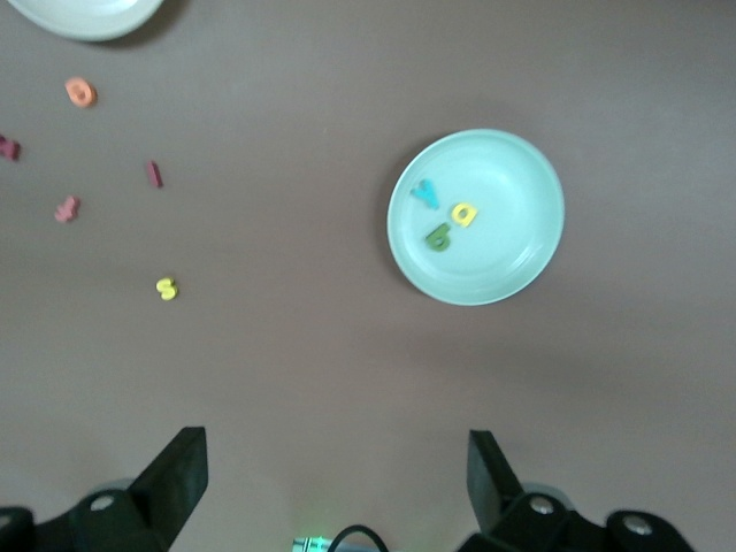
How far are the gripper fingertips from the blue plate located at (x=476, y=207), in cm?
40.3
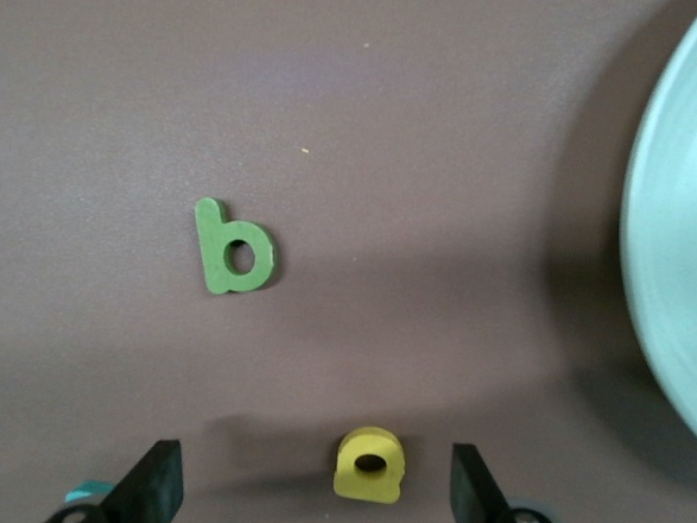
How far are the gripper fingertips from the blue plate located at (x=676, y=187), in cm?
15.0
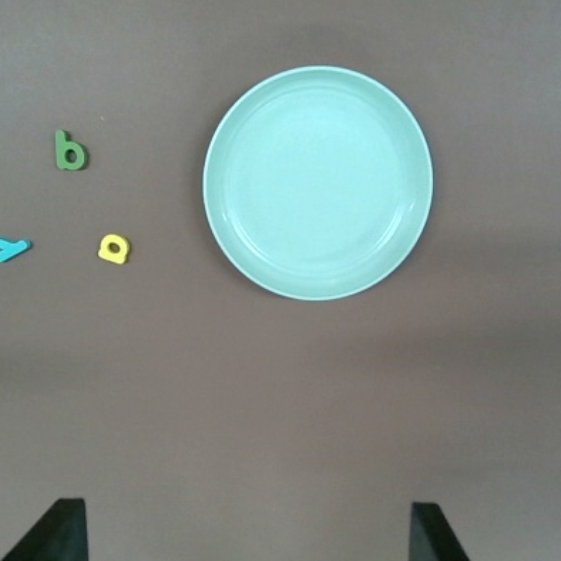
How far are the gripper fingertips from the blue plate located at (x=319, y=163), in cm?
37.9
